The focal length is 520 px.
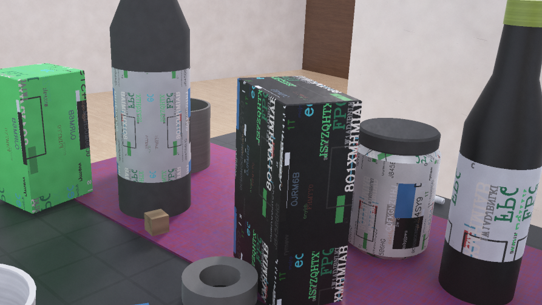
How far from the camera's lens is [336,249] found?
39.3cm

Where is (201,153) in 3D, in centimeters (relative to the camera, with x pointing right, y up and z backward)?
(-8.7, -0.1, -66.3)

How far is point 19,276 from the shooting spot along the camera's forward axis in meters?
0.275

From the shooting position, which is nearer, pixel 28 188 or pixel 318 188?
pixel 318 188

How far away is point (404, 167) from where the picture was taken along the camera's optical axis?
44.2cm

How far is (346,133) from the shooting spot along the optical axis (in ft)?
1.195

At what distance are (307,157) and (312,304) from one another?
121mm

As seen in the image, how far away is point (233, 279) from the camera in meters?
0.421

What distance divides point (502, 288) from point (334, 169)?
0.171 m

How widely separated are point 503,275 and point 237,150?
231mm

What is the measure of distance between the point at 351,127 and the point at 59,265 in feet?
0.904

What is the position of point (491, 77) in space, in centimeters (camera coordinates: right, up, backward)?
(16.3, 5.6, -38.9)

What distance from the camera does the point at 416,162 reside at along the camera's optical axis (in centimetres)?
44.2

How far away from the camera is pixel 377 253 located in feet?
1.547

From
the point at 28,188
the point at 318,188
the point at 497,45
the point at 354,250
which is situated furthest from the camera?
the point at 497,45

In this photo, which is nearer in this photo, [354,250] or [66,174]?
[354,250]

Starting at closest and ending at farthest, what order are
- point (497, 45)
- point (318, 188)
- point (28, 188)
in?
point (318, 188) → point (28, 188) → point (497, 45)

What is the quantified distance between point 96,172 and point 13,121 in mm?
153

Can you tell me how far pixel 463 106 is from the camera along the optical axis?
36.79 inches

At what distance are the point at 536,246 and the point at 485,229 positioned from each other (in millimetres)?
163

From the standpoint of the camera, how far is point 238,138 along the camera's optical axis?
43.1cm

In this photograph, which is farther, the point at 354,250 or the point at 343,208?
the point at 354,250

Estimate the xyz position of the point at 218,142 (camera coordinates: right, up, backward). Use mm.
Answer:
(-80, 15, -793)
